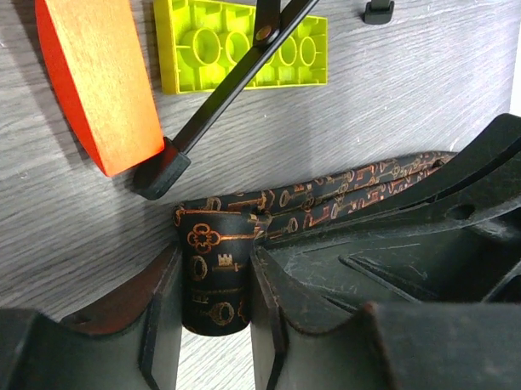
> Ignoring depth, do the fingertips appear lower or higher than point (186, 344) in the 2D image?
higher
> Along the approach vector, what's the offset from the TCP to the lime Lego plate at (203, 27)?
around 5.1 centimetres
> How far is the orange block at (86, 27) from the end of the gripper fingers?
around 9.0 centimetres
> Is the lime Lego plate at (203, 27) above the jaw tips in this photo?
yes
